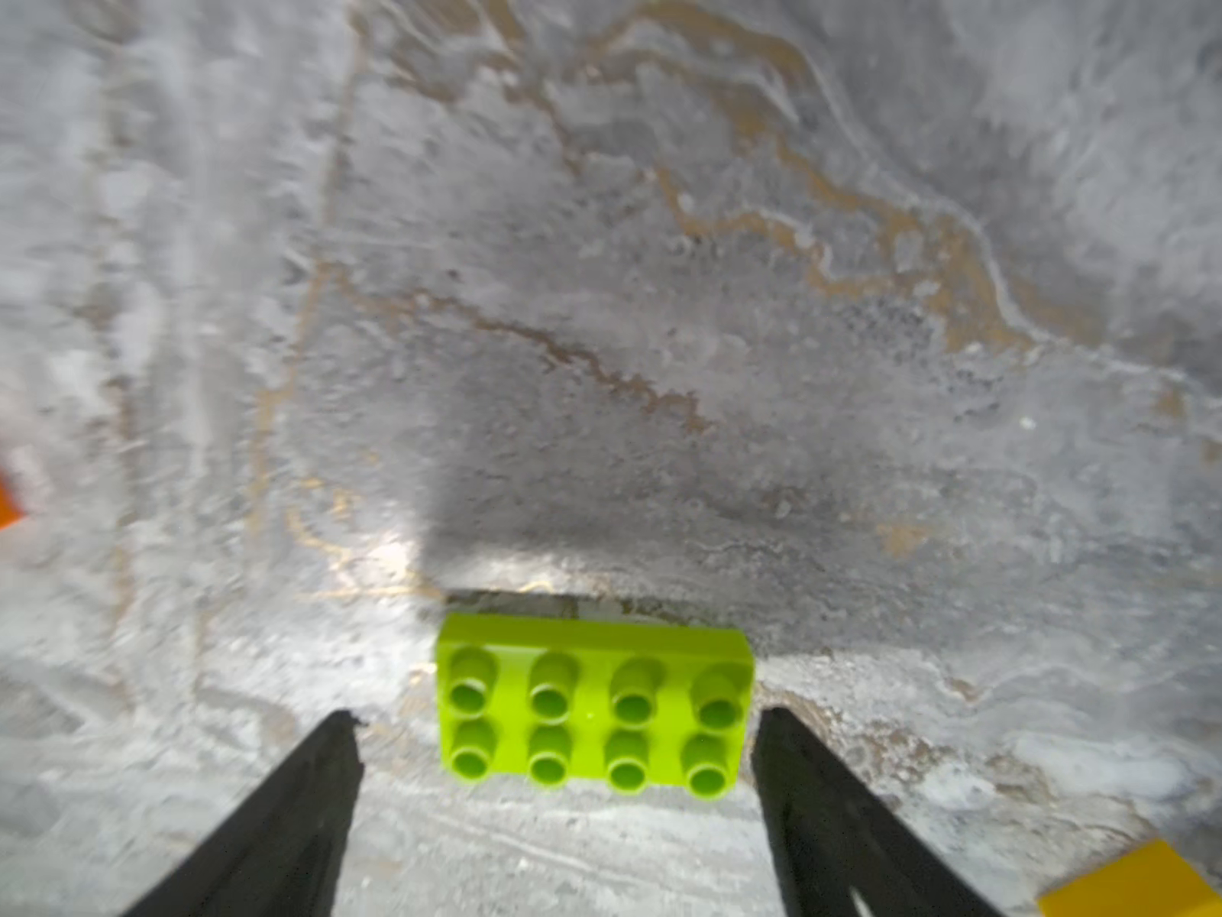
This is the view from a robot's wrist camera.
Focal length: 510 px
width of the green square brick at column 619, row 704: 0.032 m
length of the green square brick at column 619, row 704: 0.059 m
